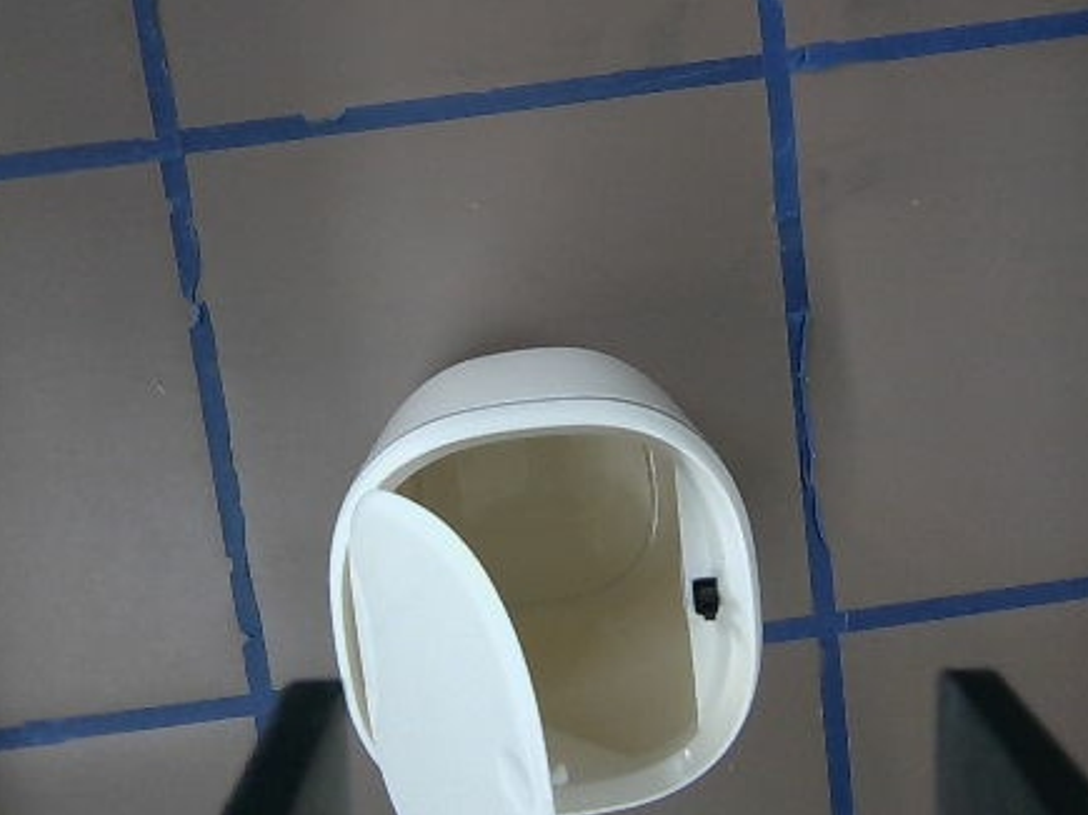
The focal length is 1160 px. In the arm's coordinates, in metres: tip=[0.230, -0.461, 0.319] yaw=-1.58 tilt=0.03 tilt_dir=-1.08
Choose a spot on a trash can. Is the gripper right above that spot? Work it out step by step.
Trash can: pixel (549, 608)
Going straight down, the gripper lands at: (574, 433)
Gap right in the image ≈ -0.007 m
Gap up in the image ≈ -0.095 m
Image right, in the arm's axes = (cos(yaw), sin(yaw)) = (cos(-1.58), sin(-1.58)) = (-0.009, -1.000)
Image up, in the arm's axes = (-sin(yaw), cos(yaw)) = (1.000, -0.009)
Move = gap right × image right + gap up × image up = -0.007 × (-0.009, -1.000) + (-0.095) × (1.000, -0.009) = (-0.095, 0.008) m
Goal = tip + move = (0.230, -0.461) + (-0.095, 0.008) = (0.135, -0.453) m
Length of the move = √((-0.095)² + 0.008²) = 0.095 m
Lined up (within 0.02 m)? 0.095 ≥ 0.02, so no
